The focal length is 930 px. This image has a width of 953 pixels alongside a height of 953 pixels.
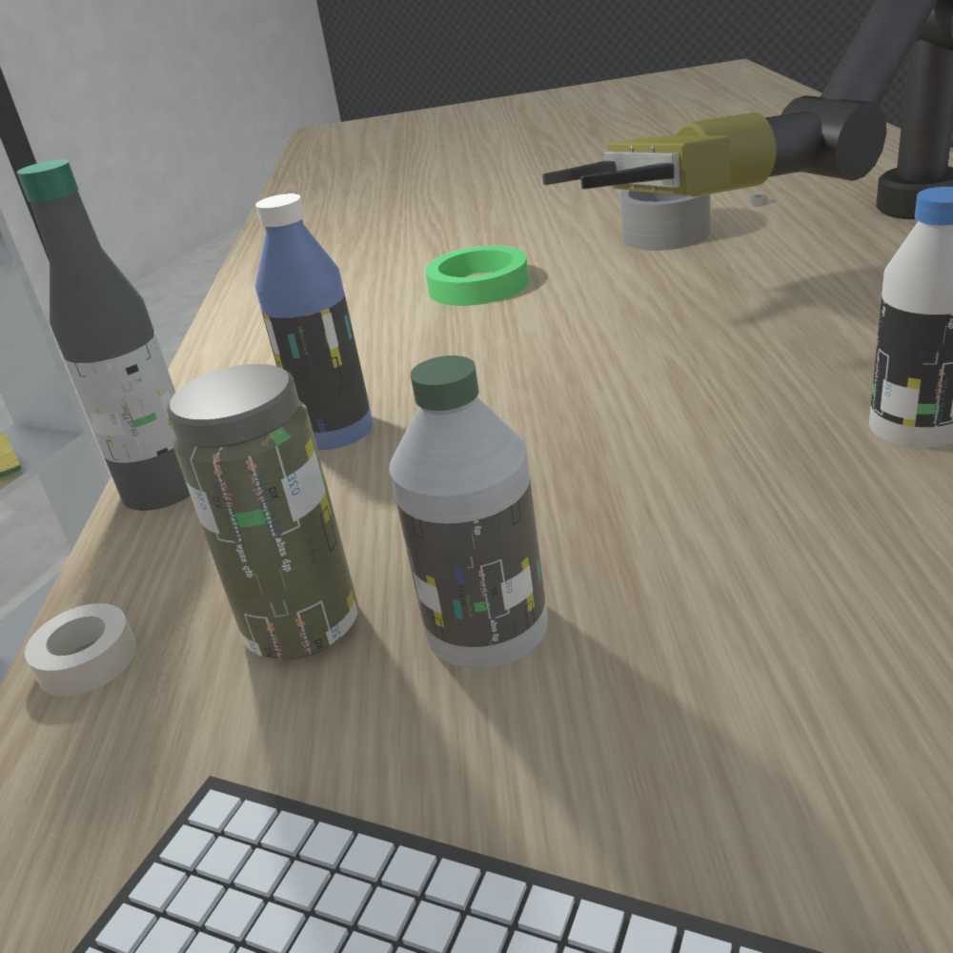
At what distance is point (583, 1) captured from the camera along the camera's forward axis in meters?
3.443

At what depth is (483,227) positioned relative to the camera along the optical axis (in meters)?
1.106

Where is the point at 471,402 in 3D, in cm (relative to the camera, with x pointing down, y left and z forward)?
(-3.4, 0.2, 42.3)

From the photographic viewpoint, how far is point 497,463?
16.66 inches

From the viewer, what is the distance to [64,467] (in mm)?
1578

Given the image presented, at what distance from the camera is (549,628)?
1.616ft

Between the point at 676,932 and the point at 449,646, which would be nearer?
the point at 676,932

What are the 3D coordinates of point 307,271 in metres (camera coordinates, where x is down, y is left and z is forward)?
(-0.139, 0.115, 0.628)

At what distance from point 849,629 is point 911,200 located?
0.627 m

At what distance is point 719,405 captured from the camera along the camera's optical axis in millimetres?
669

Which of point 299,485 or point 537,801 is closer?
point 537,801

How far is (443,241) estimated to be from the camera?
1.080 meters

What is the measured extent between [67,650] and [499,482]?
283 millimetres

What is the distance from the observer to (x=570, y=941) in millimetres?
329

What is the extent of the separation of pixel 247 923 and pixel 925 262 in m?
0.490

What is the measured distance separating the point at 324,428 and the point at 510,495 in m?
0.287

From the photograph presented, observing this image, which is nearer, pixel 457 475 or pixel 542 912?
pixel 542 912
